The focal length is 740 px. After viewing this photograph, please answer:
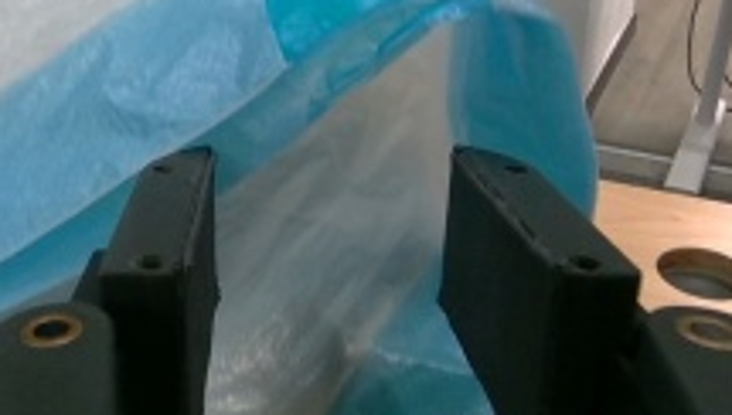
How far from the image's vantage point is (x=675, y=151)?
184.3 cm

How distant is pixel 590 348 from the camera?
0.081 meters

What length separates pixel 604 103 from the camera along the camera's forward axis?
6.746 feet

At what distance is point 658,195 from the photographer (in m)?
0.535

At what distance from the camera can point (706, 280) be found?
0.465 metres

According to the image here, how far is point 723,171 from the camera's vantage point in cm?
174.7

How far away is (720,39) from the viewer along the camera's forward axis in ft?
5.780
